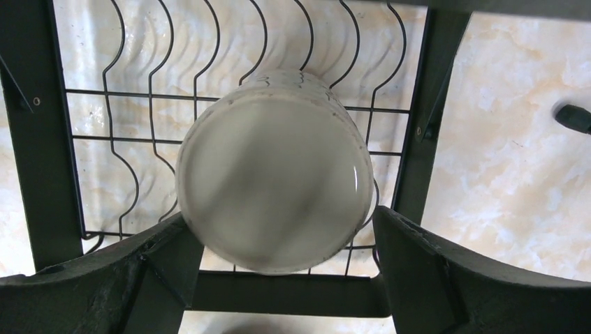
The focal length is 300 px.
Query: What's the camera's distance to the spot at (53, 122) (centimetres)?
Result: About 22.1 cm.
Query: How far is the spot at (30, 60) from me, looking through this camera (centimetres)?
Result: 19.6 cm.
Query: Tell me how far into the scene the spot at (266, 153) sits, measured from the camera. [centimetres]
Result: The depth is 10.6 cm.
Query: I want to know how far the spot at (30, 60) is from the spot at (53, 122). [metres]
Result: About 0.045 m, straight-line.
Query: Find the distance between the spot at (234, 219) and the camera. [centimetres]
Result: Close to 11.4 cm.
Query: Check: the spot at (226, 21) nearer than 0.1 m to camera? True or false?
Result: False
